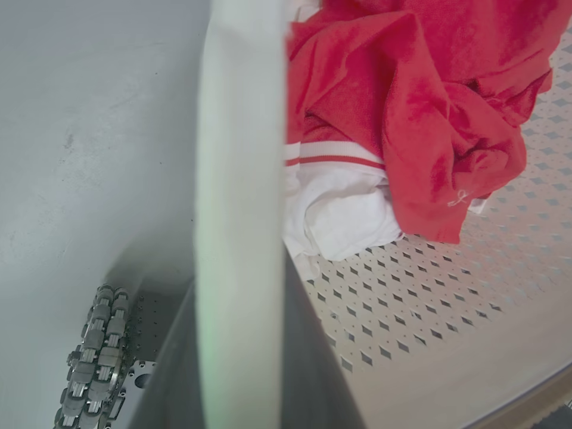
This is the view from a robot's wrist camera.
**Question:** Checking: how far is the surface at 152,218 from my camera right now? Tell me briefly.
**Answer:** Estimated at 0.419 meters.

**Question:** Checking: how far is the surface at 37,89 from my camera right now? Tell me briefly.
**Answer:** Estimated at 0.315 meters.

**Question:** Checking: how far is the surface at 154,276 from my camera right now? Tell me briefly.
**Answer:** Estimated at 0.456 meters.

